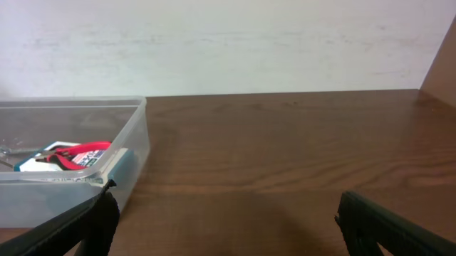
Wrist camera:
The container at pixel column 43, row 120, left or right of the fingertips, and how much?
32.0 cm to the left
How far forward, along the gripper's axis, is the container from the tips of the jaws?
Approximately 29.4 cm
